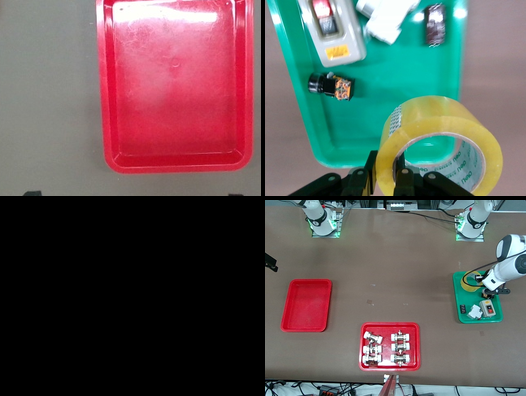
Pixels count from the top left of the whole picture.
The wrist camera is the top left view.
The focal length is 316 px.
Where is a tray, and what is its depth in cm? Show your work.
Pixel: (175, 75)
Edges: (100, 79), (253, 73)
Size in the image = sqrt((253 - 100)**2 + (79 - 73)**2) = 153 px
Actual size ~ 26.4 cm
Distance = focal length * actual size / size in the image = 316 * 26.4 / 153 = 54.5 cm
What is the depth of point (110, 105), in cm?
55.1
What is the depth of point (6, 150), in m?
0.59
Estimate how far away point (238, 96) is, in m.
0.56
